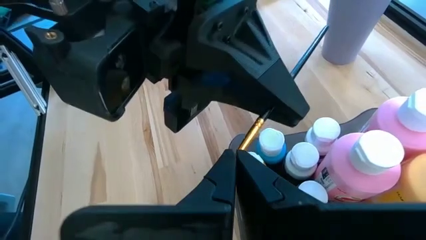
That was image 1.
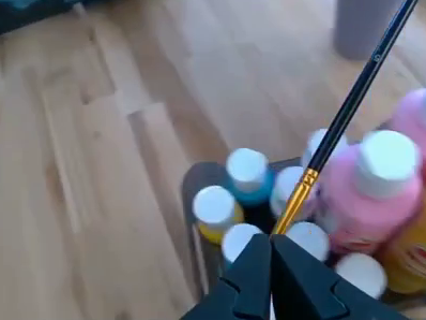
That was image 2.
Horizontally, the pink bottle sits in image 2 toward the right.
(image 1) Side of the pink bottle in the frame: right.
